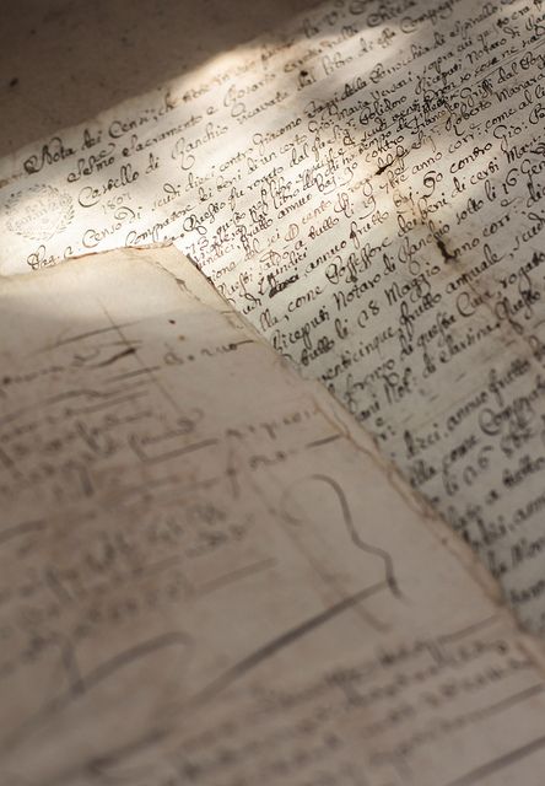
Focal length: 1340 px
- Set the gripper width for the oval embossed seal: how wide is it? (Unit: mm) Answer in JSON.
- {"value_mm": 27}
